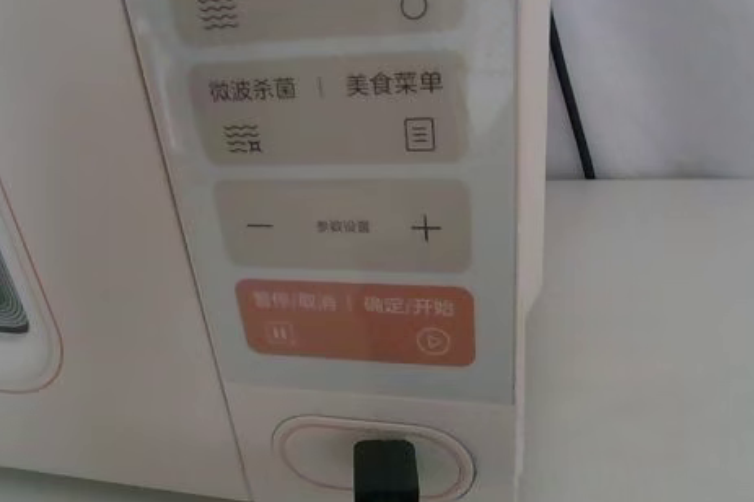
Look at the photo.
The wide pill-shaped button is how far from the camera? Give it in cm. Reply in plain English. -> Close to 18 cm.
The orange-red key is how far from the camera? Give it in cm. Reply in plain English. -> Close to 15 cm.
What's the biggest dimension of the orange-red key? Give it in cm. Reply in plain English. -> It comes to about 6 cm.
